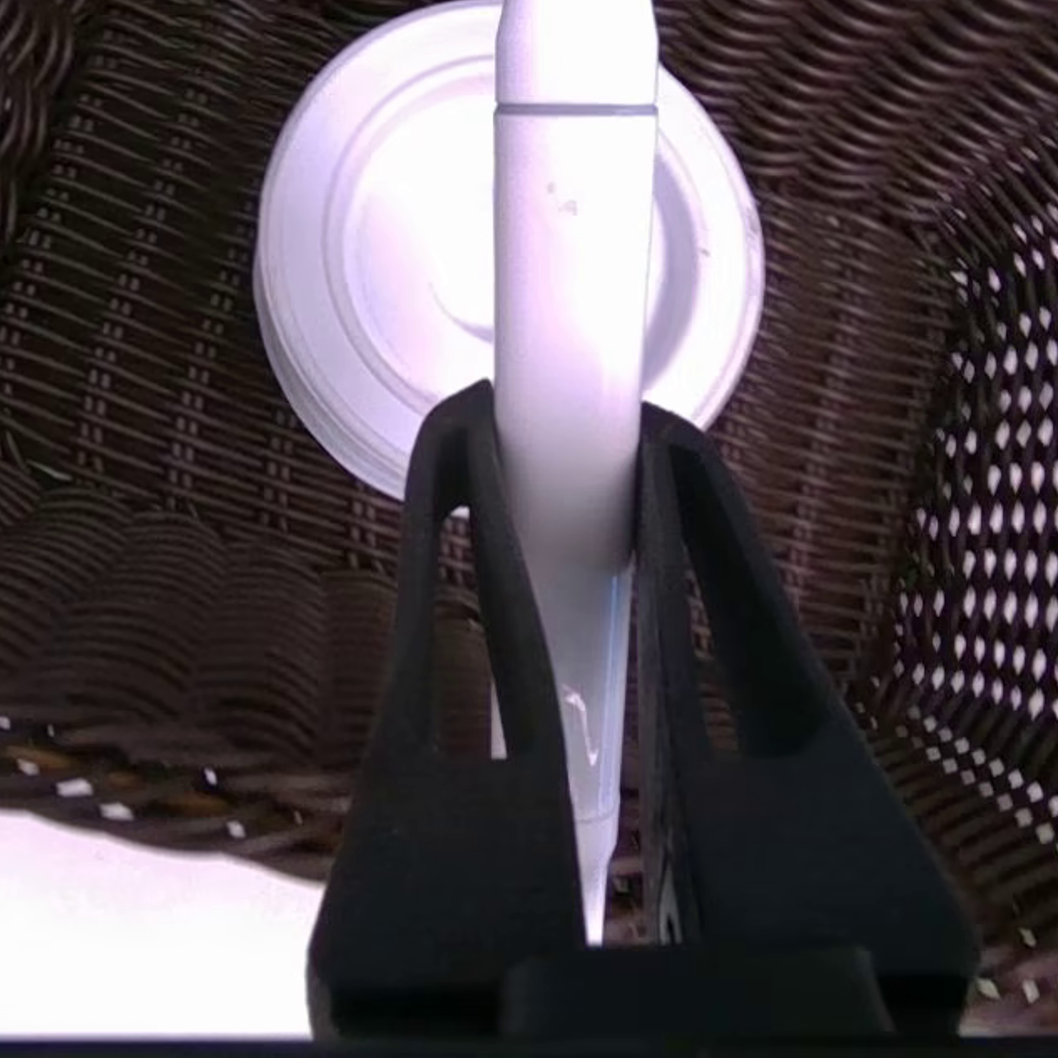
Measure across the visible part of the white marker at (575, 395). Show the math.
True span ≈ 1.5 cm
Edge pixels: (495, 395), (642, 396)
Span in the image = √((642 − 495)² + (396 − 395)²) = 147 px
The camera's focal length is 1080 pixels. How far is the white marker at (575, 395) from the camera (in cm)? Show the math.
Depth = focal length × true span / span in the image = 1080 × 1.5 / 147 = 11.0 cm
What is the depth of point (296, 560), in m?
0.244
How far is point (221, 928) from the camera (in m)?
0.244
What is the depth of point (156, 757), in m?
0.151
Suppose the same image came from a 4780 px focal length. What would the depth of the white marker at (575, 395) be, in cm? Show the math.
Depth = focal length × true span / span in the image = 4780 × 1.5 / 147 = 48.8 cm
